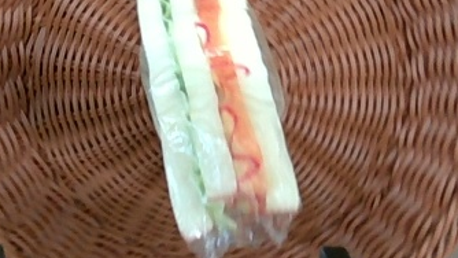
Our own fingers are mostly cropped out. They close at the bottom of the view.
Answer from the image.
how much to nudge the hand left or right for the sandwich located at column 213, row 99
Measure in mm.
15 millimeters right, more or less.
Along the approach axis, how far is the sandwich located at column 213, row 99 ahead of the jaws, in mm?
It's 51 millimeters.
The rough woven wicker basket located at column 37, row 91 — how far ahead of the fingertips along the approach axis, in mm?
Approximately 150 millimeters.
The rough woven wicker basket located at column 37, row 91, relative to the gripper: left side or right side?
Looks like left.
